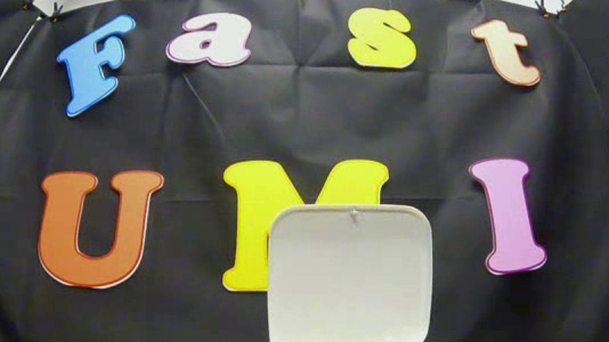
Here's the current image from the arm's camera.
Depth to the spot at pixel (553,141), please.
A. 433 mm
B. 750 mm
B. 750 mm
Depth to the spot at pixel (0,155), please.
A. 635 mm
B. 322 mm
A. 635 mm
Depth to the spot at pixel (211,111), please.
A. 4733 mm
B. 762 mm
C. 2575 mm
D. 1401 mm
B. 762 mm
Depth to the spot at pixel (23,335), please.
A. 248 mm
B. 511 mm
B. 511 mm
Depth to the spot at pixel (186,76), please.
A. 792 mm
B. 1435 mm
A. 792 mm
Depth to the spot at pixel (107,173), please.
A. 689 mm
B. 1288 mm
A. 689 mm
